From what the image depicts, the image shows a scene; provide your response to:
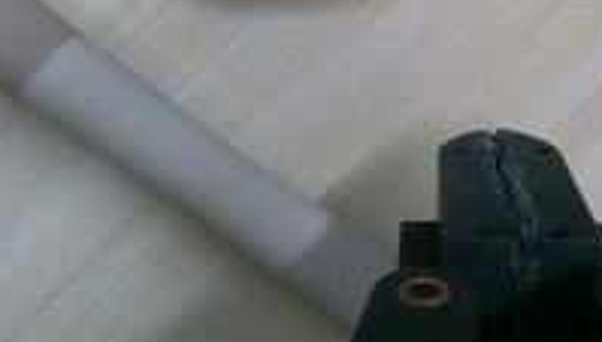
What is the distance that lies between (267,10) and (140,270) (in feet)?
0.17

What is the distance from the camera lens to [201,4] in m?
0.13

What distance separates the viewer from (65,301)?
119 mm

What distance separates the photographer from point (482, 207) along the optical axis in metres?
0.08

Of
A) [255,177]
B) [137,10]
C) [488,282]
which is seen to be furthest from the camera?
[137,10]

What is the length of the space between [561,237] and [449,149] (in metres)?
0.02

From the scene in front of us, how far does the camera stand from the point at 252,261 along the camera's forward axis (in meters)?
0.12

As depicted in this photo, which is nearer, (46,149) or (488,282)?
(488,282)

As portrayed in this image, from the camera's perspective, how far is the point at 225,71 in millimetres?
128

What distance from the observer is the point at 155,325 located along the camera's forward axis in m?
0.12

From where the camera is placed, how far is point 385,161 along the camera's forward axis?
0.12m

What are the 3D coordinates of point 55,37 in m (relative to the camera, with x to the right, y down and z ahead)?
(-0.038, -0.021, 0.113)

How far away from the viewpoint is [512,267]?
0.242 ft

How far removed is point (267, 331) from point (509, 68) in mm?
68

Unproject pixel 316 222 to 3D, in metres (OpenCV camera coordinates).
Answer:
(0.003, 0.008, 0.110)

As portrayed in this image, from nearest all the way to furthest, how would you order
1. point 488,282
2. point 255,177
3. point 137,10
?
1. point 488,282
2. point 255,177
3. point 137,10

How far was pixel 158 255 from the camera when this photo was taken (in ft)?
0.39

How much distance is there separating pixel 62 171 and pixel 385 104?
0.06 meters

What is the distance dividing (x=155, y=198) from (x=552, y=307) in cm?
7.3

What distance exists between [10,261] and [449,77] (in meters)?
0.08

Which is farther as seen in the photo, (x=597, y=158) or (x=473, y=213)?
(x=597, y=158)

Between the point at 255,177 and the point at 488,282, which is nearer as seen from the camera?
the point at 488,282

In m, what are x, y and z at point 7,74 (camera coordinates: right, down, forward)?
(-0.046, -0.016, 0.116)
